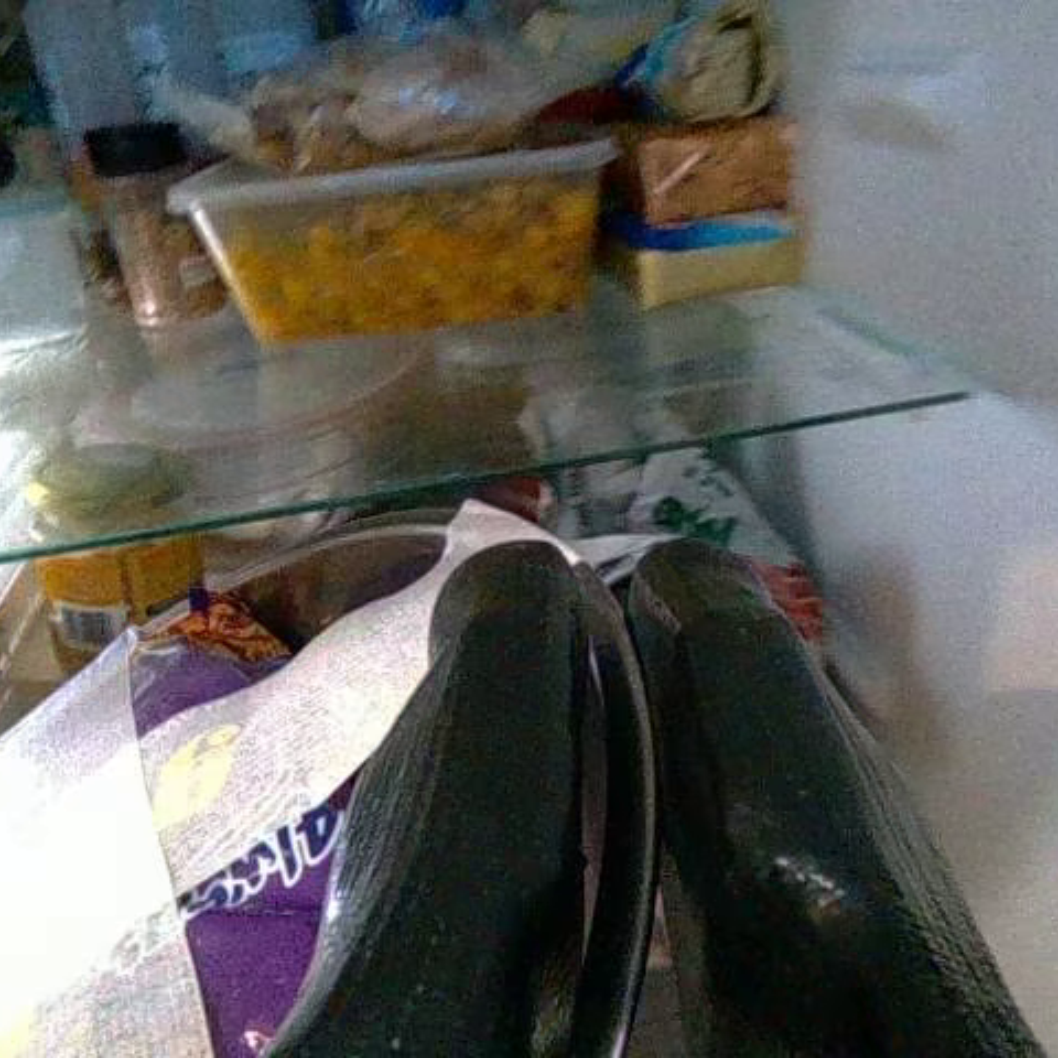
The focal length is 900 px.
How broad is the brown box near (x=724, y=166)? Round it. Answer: Side to side, the width of the brown box near (x=724, y=166) is about 3 cm.
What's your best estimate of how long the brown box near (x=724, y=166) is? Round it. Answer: In real life, the brown box near (x=724, y=166) is about 7 cm long.
